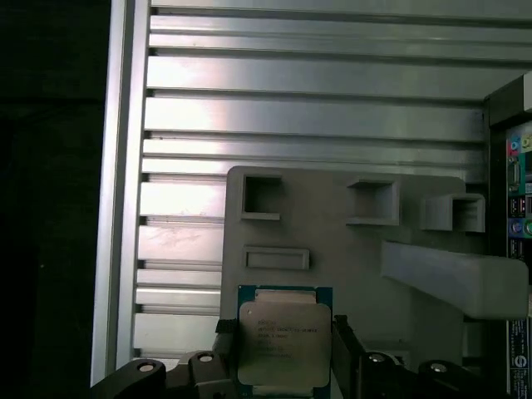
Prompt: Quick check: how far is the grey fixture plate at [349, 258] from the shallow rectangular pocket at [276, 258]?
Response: 6.7 cm

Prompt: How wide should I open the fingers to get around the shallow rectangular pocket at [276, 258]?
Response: 1.8 cm

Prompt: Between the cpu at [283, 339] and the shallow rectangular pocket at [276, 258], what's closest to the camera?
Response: the cpu

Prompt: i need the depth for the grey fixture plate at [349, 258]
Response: 29.5 cm

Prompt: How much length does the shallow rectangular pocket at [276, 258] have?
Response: 5.5 cm

